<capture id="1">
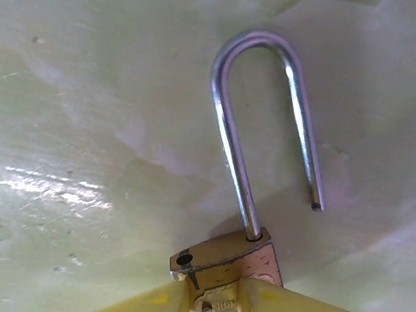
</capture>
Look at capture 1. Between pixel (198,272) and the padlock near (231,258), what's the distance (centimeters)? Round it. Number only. 1
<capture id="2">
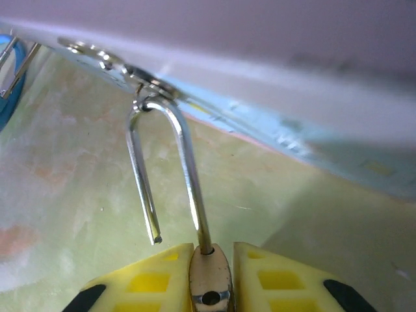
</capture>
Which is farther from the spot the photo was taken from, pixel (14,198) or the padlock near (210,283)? pixel (14,198)
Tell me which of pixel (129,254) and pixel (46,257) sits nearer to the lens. pixel (129,254)
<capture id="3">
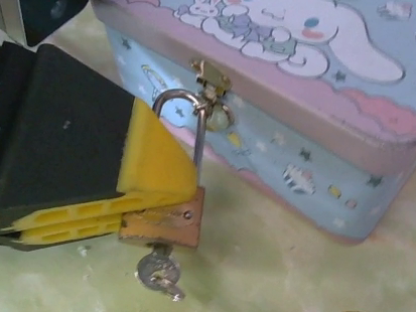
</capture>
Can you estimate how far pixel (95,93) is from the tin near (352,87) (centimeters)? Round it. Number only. 9
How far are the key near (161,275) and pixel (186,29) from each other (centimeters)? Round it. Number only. 10
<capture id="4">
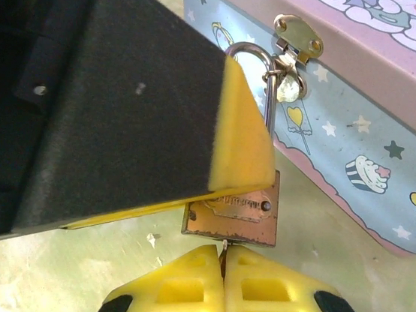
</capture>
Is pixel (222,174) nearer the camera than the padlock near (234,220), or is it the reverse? pixel (222,174)
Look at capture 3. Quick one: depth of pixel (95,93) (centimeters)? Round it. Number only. 13
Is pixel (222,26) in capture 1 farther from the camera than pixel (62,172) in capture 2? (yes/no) no
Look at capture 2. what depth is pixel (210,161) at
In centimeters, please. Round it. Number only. 11
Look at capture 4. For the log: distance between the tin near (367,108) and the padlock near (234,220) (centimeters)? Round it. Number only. 6
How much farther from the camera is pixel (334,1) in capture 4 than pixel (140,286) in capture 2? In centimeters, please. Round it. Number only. 3
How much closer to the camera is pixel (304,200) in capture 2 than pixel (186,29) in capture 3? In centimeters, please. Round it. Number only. 8
